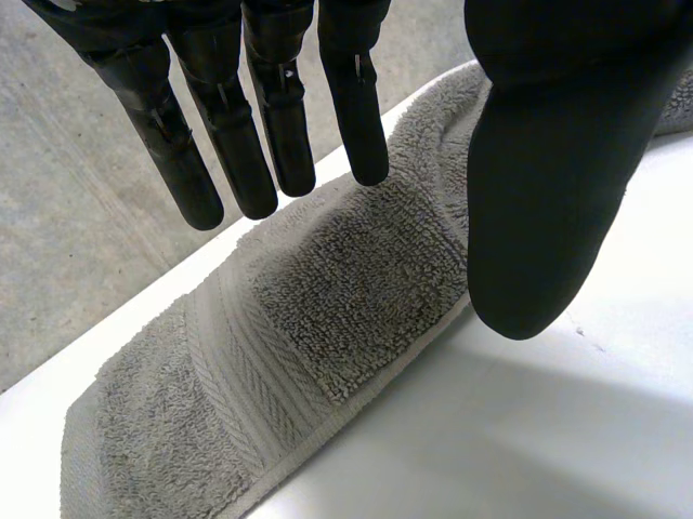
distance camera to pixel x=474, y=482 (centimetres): 11.0
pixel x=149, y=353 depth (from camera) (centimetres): 19.3
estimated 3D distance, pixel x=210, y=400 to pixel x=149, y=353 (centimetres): 4.7
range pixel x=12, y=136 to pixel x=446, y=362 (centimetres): 57.4
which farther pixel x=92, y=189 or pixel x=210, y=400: pixel x=92, y=189
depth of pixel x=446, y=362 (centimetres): 14.7
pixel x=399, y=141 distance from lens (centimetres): 18.2
